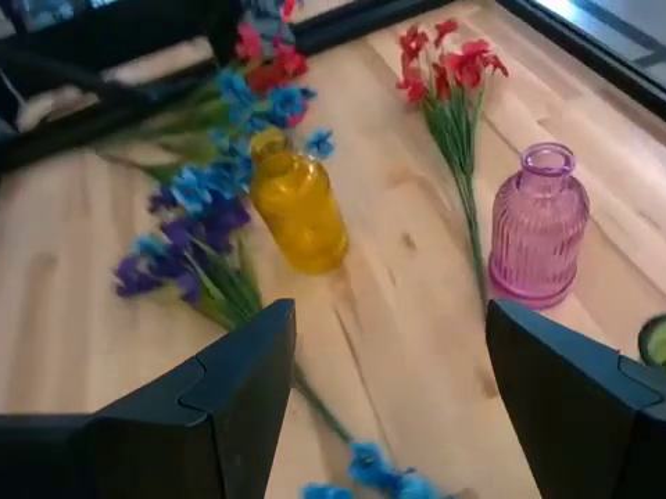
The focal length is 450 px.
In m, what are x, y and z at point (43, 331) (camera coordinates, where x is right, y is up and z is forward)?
(-0.277, -0.079, 0.448)

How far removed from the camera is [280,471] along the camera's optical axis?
315 mm

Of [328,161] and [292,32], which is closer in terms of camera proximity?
[328,161]

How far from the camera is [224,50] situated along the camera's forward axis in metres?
0.605

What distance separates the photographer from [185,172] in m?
0.433

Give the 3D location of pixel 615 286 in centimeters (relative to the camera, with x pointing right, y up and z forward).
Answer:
(21.6, -2.8, 33.1)

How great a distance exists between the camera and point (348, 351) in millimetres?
357

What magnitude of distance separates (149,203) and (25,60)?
0.227 metres

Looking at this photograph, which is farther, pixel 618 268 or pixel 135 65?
pixel 135 65

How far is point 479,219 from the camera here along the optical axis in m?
0.398

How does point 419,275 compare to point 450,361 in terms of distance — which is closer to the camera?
point 450,361

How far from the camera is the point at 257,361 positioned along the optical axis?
0.076 metres

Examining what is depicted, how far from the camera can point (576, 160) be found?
1.352ft

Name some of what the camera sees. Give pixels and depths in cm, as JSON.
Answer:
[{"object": "yellow vase", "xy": [296, 208], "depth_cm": 34.9}, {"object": "pink vase", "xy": [539, 228], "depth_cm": 27.9}]

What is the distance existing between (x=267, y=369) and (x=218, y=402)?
0.020 metres

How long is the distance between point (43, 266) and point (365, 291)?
0.362 m

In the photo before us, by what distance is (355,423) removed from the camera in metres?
0.322

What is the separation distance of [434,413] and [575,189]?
6.94 inches
